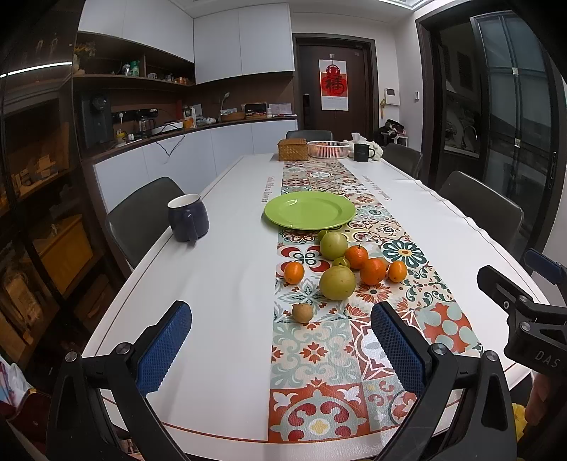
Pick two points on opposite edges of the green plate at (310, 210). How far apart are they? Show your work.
True size ≈ 21.5 cm
Opposite edges: (264, 210), (355, 210)
Size in pixels = 355 - 264 = 91 px
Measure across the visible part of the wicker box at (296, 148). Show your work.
True size ≈ 15.3 cm
Opposite edges: (278, 150), (308, 148)
Size in pixels = sqrt((308 - 278)^2 + (150 - 148)^2) = 30 px
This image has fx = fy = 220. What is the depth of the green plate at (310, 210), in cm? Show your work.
Depth = focal length * true size / size in pixels = 220 * 21.5 / 91 = 52.0 cm
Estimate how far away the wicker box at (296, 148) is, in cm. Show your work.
Depth = focal length * true size / size in pixels = 220 * 15.3 / 30 = 112.2 cm
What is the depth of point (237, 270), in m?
0.36
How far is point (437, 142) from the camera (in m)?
1.55
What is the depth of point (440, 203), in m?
0.57
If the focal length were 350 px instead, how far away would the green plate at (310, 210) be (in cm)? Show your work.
Depth = focal length * true size / size in pixels = 350 * 21.5 / 91 = 82.7 cm
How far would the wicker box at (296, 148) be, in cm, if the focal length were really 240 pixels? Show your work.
Depth = focal length * true size / size in pixels = 240 * 15.3 / 30 = 122.4 cm
